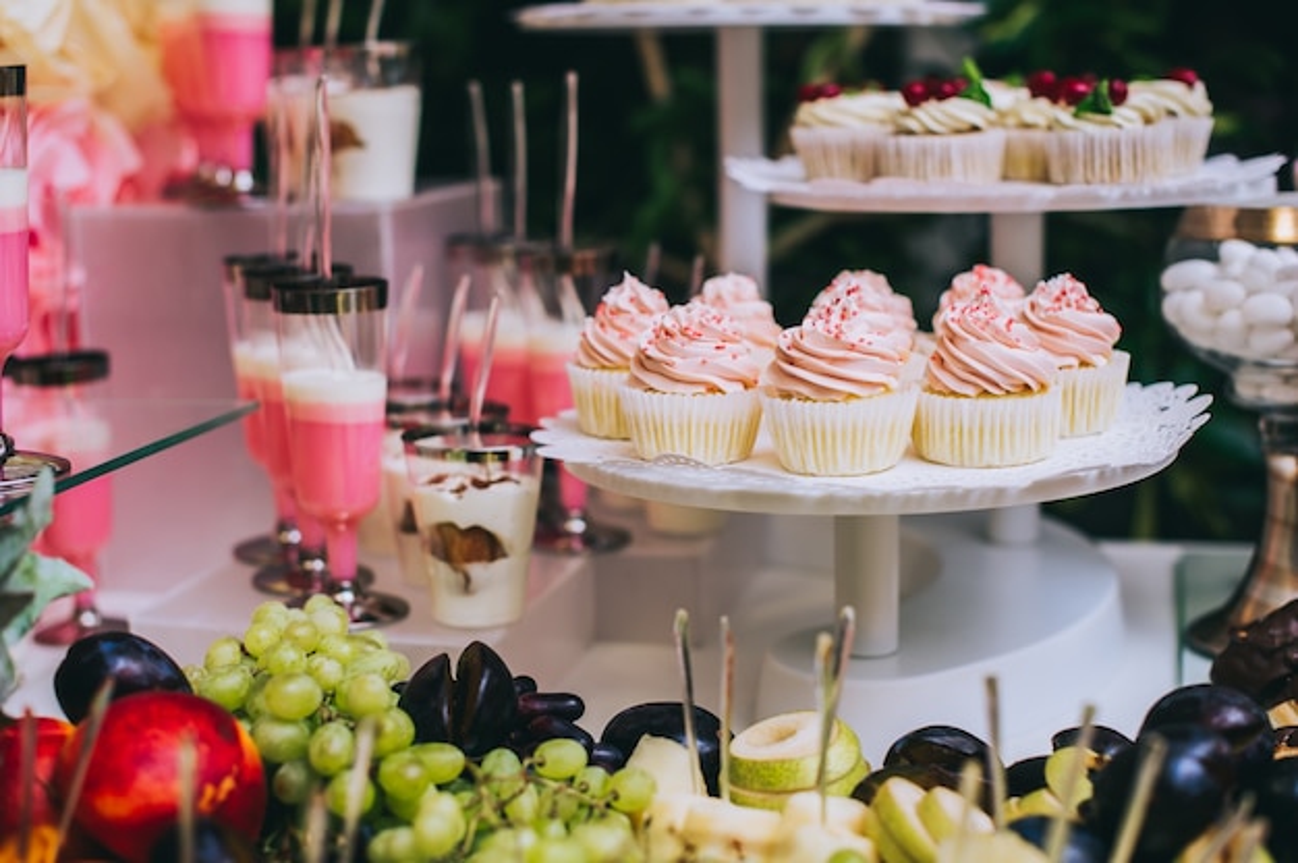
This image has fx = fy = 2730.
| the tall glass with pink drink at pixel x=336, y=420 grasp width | 4.5 centimetres |
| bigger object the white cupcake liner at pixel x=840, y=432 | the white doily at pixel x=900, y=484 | The white doily |
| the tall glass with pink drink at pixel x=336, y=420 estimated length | 16.5 centimetres |
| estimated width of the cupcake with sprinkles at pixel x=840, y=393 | 6.7 centimetres |
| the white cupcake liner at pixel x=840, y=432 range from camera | 117.8 centimetres |
